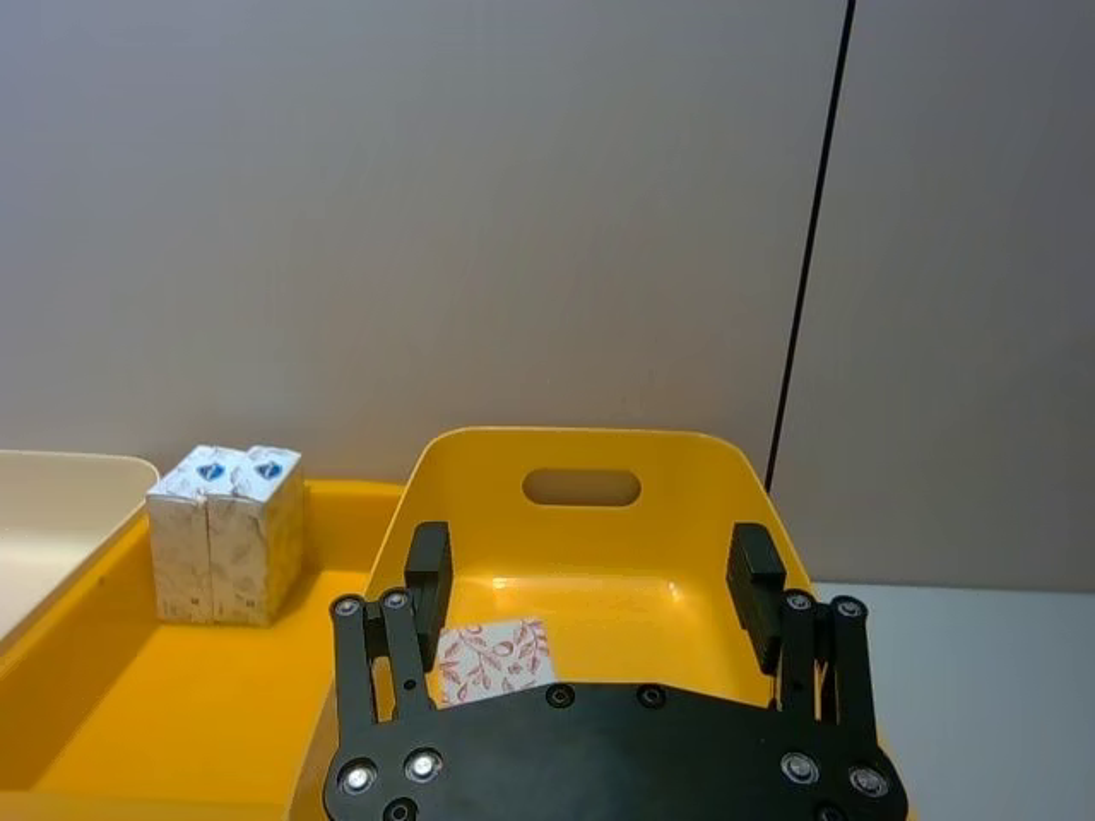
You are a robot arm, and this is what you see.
Input: What is the real-world size of the white carton seen at (257, 520) at its longest?
Output: 112 millimetres.
Input: What's the camera's distance to the yellow tray seen at (134, 717)?
Output: 369 millimetres.
Input: What's the distance to the white carton seen at (257, 520) from the camera position?
Output: 394 millimetres.
